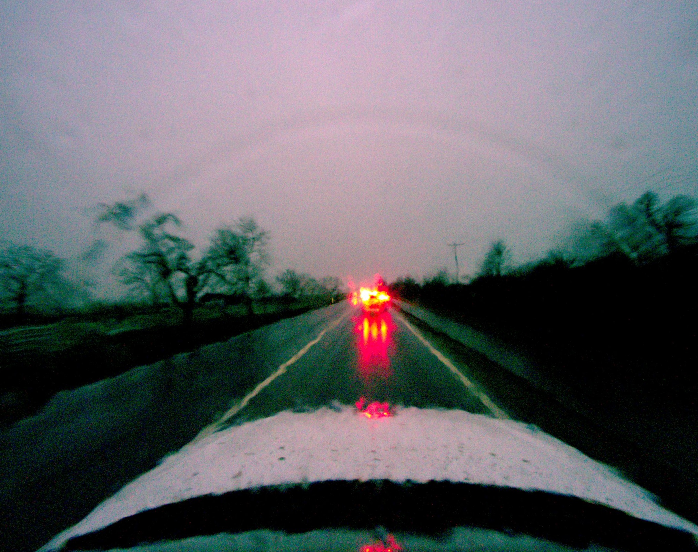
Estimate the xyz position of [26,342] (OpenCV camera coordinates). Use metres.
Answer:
(-20.17, 4.16, 20.85)

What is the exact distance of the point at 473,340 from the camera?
10.1 m

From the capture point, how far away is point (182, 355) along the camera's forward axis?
884 centimetres

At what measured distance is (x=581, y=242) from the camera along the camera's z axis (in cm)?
894

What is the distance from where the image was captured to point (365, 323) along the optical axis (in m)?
21.8

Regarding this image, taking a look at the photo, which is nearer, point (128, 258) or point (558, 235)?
point (558, 235)

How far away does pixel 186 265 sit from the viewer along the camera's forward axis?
24843mm

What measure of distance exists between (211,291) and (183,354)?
19176 millimetres

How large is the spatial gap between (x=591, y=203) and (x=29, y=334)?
121 ft

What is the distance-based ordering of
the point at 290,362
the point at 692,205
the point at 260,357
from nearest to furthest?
the point at 290,362
the point at 260,357
the point at 692,205

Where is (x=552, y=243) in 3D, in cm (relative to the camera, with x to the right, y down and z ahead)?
(662, -103, 979)

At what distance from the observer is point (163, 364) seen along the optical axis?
8047 mm

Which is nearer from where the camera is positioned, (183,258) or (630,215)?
(183,258)

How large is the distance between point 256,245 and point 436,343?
32.7 meters

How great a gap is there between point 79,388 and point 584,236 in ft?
42.1

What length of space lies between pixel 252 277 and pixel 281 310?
784cm

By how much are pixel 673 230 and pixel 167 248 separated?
68985 millimetres

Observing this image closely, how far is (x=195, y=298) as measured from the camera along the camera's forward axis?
25746 millimetres

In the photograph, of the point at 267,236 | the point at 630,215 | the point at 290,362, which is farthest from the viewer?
the point at 630,215

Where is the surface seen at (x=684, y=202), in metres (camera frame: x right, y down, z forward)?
(52.75, -11.35, 46.28)

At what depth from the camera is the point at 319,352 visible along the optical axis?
7.99m

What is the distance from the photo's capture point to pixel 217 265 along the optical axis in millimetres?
26533
